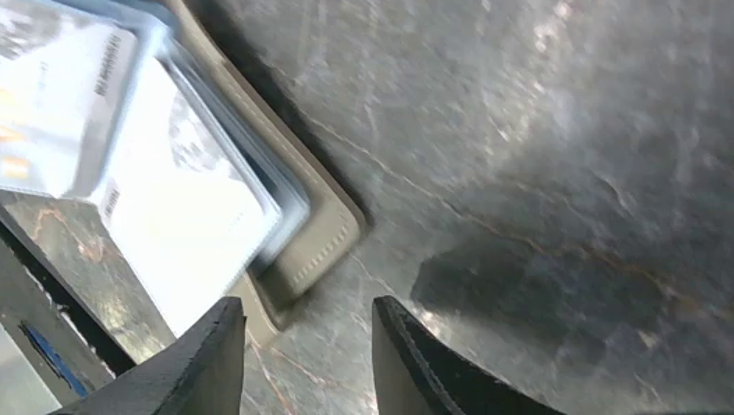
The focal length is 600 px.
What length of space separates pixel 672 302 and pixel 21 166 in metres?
0.20

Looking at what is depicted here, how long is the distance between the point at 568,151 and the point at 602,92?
0.040 feet

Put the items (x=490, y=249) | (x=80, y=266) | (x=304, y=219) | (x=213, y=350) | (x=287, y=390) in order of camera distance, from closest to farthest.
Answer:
(x=213, y=350), (x=490, y=249), (x=304, y=219), (x=287, y=390), (x=80, y=266)

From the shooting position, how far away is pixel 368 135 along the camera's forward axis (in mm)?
144

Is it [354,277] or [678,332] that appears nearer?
[678,332]

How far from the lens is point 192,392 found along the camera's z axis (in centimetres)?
8.3

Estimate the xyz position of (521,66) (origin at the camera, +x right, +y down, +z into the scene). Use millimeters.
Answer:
(28, -26, 114)

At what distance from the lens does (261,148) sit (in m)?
0.16

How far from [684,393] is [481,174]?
0.183 feet

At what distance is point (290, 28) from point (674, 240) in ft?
0.32

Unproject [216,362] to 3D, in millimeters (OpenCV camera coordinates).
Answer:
(-25, 26, 98)

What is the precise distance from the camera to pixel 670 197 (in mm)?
105

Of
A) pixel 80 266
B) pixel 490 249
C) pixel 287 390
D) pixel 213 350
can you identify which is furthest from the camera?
pixel 80 266

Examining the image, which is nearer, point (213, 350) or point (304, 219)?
point (213, 350)

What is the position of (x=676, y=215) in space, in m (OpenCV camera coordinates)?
(0.051, 0.001, 0.105)

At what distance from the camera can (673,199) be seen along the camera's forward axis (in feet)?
0.34

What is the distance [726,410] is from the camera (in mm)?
110

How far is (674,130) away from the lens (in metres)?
0.10

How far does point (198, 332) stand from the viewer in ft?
0.36

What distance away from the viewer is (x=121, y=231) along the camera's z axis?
219 mm

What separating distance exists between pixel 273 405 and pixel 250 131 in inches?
4.40

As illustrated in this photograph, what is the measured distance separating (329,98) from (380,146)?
0.72 inches
